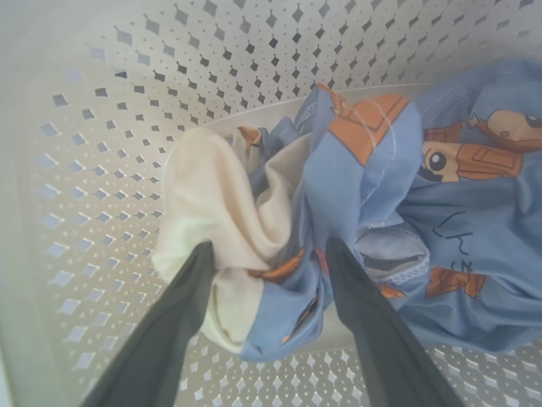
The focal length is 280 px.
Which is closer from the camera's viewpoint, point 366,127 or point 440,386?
point 440,386

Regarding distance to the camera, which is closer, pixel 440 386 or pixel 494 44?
pixel 440 386

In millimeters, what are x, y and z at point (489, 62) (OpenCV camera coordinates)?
(124, -80, 153)

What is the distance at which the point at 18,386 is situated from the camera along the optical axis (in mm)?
89

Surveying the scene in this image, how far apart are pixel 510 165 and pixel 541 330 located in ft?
0.286

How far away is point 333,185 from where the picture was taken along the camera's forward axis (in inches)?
3.76

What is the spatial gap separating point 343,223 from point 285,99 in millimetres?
112

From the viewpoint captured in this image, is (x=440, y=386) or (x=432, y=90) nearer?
(x=440, y=386)

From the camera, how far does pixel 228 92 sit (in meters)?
0.164

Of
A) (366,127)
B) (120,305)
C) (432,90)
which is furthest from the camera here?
(432,90)

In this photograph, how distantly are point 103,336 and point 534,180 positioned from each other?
0.636 ft

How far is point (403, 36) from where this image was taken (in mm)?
149

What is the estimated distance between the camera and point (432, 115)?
151 mm

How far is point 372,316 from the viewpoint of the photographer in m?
0.070

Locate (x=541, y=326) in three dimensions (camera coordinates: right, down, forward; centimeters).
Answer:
(13.3, 6.0, 12.4)

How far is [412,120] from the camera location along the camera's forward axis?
3.48 inches

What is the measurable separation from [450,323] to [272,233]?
12.1 cm

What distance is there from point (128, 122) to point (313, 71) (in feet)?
0.345

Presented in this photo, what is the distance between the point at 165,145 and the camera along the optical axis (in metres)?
0.154

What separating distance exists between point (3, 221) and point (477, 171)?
191mm

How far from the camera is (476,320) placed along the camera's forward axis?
0.139 m

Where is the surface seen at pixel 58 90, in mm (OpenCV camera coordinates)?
(-81, -43, 108)

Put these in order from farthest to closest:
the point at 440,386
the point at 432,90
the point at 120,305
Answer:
the point at 432,90 → the point at 120,305 → the point at 440,386
